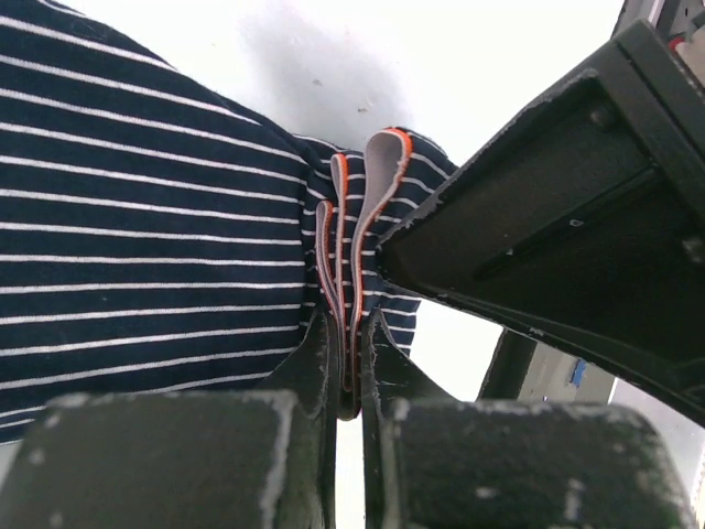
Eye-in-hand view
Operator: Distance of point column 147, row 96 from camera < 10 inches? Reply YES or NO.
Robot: YES
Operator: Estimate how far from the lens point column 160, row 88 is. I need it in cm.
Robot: roughly 10.7 centimeters
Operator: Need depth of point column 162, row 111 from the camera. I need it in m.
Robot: roughly 0.108 meters
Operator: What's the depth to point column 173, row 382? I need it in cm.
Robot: roughly 11.7 centimeters
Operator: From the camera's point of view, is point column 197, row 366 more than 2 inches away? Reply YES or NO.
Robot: YES
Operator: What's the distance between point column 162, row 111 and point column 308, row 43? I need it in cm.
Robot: roughly 6.0 centimeters
